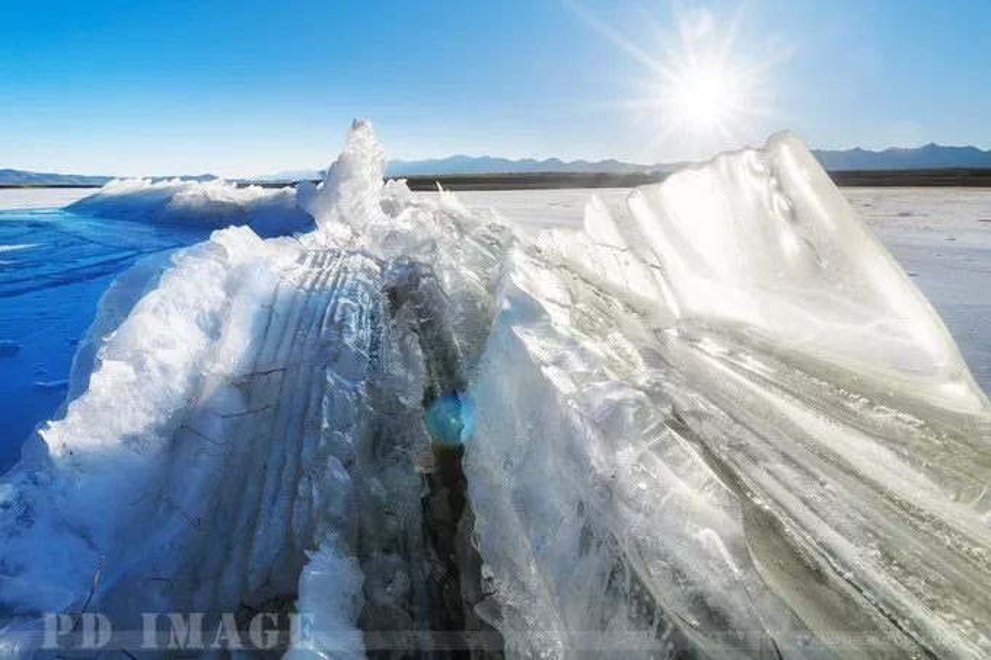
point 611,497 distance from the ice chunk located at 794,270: 0.73 metres
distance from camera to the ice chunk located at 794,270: 1.27 metres
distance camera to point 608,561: 0.81 metres
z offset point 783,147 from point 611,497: 0.54 metres
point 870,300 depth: 1.21 metres
